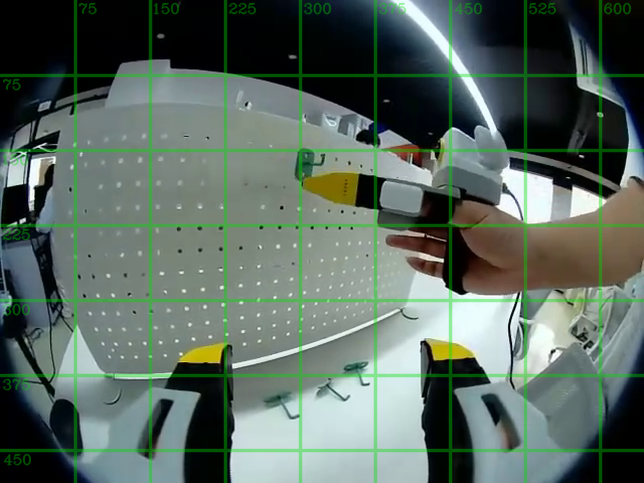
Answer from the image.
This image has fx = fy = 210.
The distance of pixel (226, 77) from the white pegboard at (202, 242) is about 291 cm.
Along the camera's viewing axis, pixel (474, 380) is 6 cm out.
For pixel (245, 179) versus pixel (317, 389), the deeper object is pixel (317, 389).
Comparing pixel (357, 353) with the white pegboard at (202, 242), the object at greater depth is pixel (357, 353).
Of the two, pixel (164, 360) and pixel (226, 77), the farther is pixel (226, 77).
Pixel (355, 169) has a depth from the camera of 32 cm.
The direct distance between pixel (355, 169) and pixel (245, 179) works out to 17 cm.
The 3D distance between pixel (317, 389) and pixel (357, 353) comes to 12 cm.
